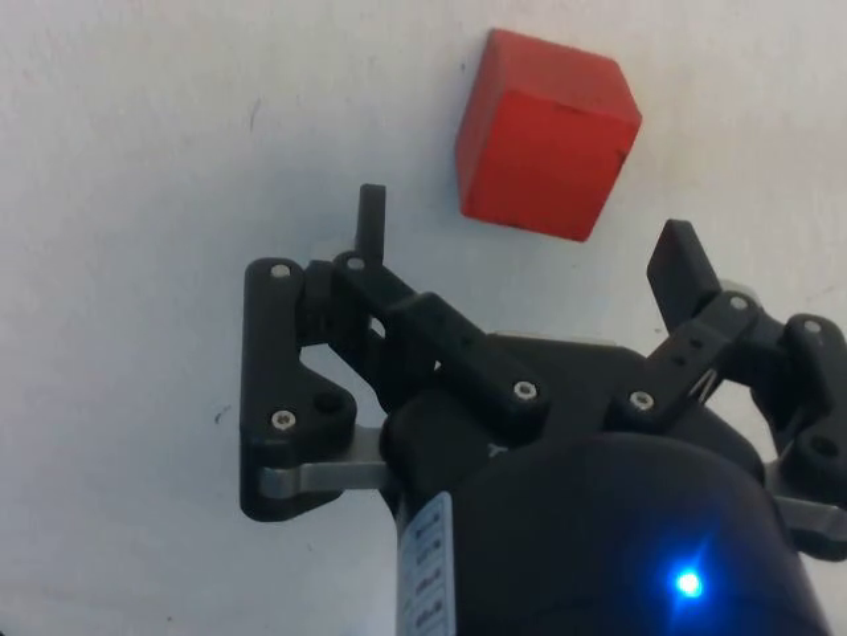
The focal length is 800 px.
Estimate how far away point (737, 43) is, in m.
0.295
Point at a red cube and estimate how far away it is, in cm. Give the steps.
Location: (545, 137)
Endpoints: (521, 228), (572, 48)
Size in the image = √((572 - 521)² + (228 - 48)²) = 187 px
Actual size ≈ 6.6 cm
Distance = focal length × actual size / size in the image = 800 × 6.6 / 187 = 28.2 cm
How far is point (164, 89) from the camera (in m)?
0.304
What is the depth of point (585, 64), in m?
0.282
